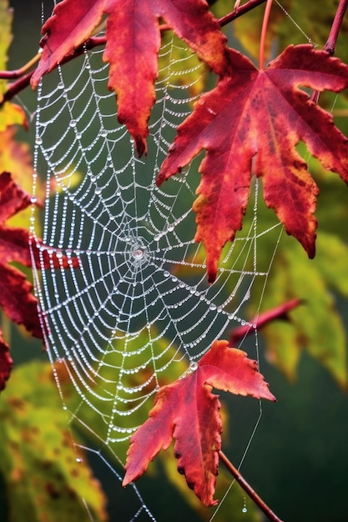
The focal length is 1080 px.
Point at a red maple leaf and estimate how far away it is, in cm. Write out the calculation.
Location: (194, 418)
Edges: (126, 484), (241, 351)
Size in pixels = √((241 - 126)² + (484 - 351)²) = 176 px
Real size ≈ 8.5 cm
Distance from the camera = focal length · real size / size in pixels = 1080 · 8.5 / 176 = 52.2 cm
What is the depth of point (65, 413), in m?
0.781
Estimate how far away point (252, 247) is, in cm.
76.9
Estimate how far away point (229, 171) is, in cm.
51.8
